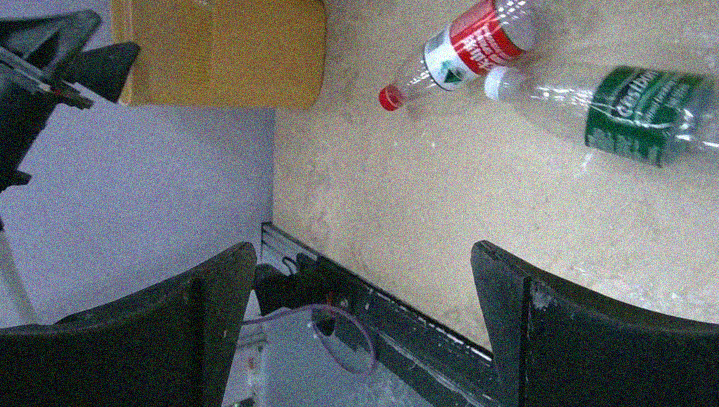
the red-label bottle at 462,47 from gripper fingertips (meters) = 0.28
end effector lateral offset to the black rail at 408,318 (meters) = 0.06 right
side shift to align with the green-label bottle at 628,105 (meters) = 0.18 right
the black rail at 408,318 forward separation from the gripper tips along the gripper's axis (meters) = 0.13
